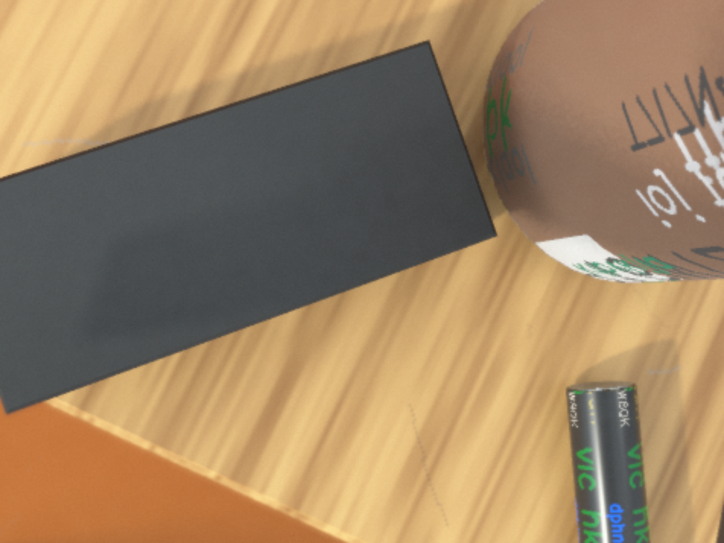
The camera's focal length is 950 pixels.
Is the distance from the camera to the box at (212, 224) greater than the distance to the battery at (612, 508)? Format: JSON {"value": false}
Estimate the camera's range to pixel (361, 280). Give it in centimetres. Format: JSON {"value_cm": 16.6}
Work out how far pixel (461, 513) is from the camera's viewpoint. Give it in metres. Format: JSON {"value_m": 0.201}
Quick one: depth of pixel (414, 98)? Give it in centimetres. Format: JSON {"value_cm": 16.9}
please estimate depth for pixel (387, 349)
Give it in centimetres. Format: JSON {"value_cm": 19.9}
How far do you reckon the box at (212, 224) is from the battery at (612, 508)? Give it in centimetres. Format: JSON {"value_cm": 9.9}
